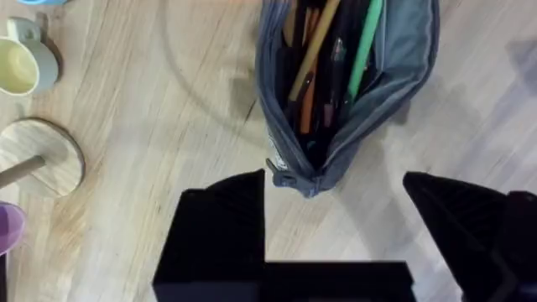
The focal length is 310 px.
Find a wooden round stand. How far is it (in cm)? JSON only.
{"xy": [41, 155], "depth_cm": 36.0}
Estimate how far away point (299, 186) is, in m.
0.268
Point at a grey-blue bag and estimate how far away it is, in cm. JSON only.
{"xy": [352, 126], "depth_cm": 25.3}
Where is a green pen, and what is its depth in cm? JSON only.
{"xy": [366, 42], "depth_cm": 25.3}
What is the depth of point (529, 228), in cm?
14.1
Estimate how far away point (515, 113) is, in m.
0.318
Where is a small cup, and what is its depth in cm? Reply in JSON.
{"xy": [21, 68], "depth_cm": 31.8}
